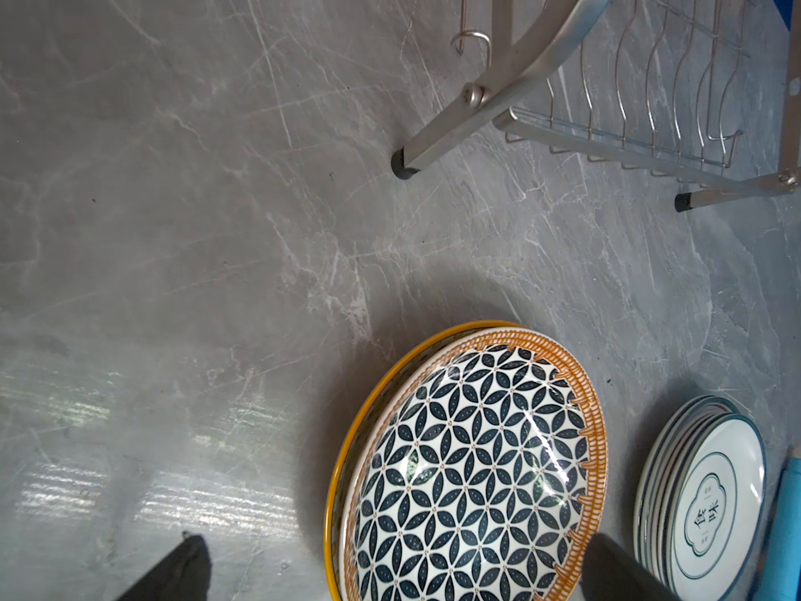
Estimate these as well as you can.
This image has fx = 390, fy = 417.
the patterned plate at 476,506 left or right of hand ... right
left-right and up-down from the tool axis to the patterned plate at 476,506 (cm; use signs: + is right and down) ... 5.7, 13.2
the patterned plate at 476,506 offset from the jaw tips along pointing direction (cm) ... 13.0
